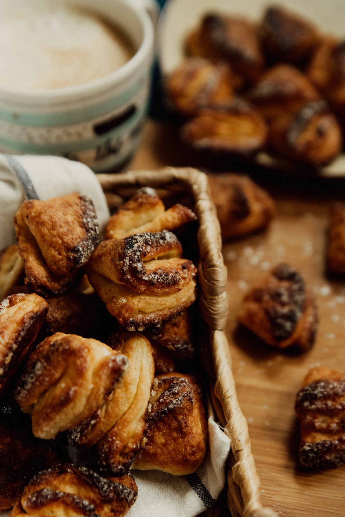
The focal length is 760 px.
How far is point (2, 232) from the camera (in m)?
0.340
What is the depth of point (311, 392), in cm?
33.0
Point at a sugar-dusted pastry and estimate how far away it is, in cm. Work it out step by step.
Location: (121, 408)
Edge pixels: (103, 466), (143, 335)
Size in pixels = sqrt((143 - 103)^2 + (466 - 335)^2) = 137 px
True size ≈ 5.0 cm
Distance = focal length * true size / size in pixels = 760 * 5.0 / 137 = 27.7 cm
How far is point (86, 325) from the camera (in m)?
0.309
